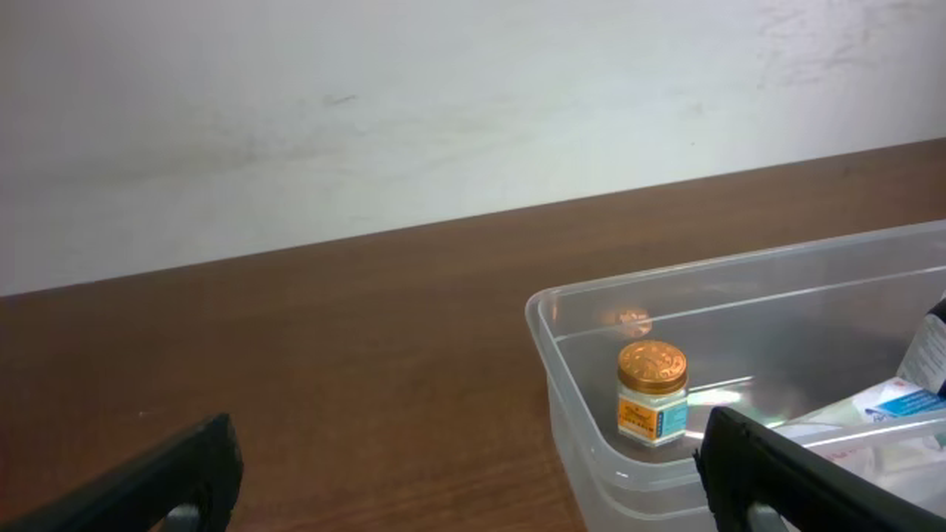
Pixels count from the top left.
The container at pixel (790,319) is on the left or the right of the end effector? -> right
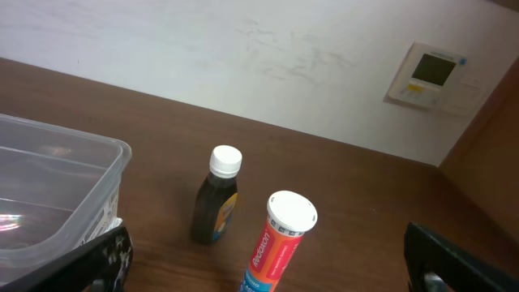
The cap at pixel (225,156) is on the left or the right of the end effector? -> left
